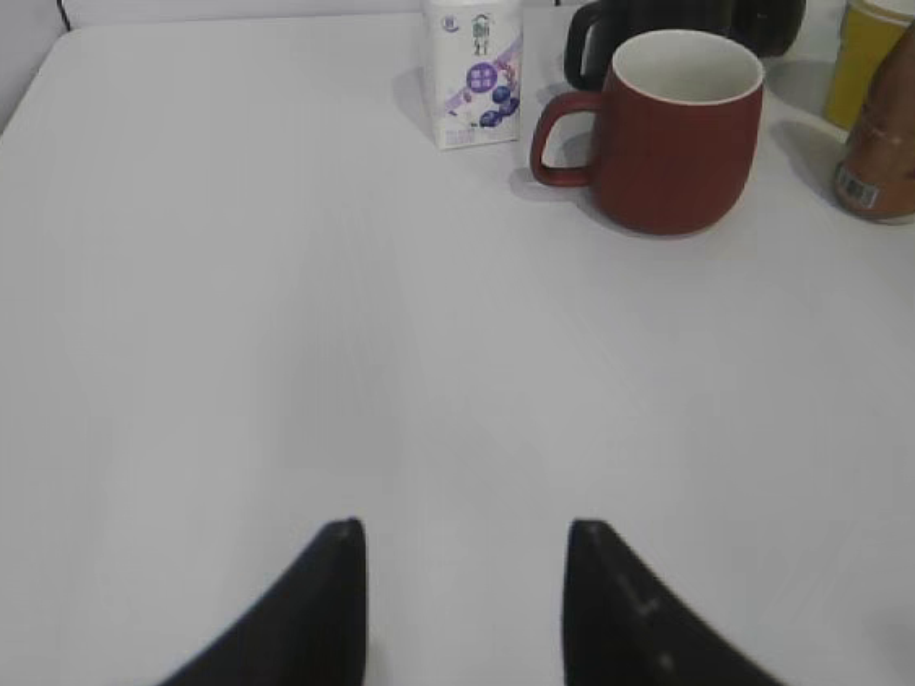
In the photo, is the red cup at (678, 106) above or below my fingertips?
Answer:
Above.
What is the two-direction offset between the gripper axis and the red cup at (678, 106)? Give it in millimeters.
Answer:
Right: 108 mm, up: 52 mm.
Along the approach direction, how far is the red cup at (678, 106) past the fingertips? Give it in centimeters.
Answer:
31.0 cm.
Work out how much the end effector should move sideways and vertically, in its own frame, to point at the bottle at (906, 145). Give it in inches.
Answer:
Right: 9.3 in, up: 1.2 in.
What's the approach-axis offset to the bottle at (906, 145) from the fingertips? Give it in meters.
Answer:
0.336 m.
